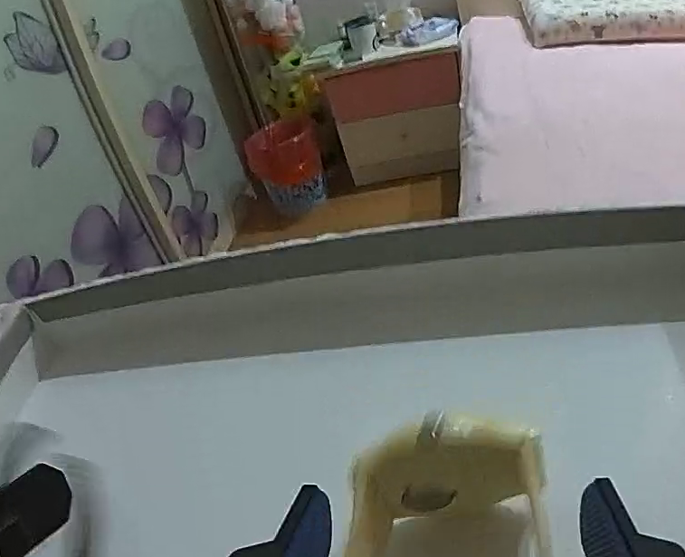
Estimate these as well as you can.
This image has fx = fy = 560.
### What's the depth to point column 614, row 271? Reply in plain English.
Estimated at 18.6 centimetres.

### How far back is point column 99, row 439 relative to point column 128, row 530, as seen by the camera? Reply in plain English.
Point column 99, row 439 is 4.3 centimetres farther back.

### Which is nearer to the camera, would you say: point column 251, row 461 or point column 31, row 325? Reply in plain English.
It looks like point column 251, row 461 is nearer.

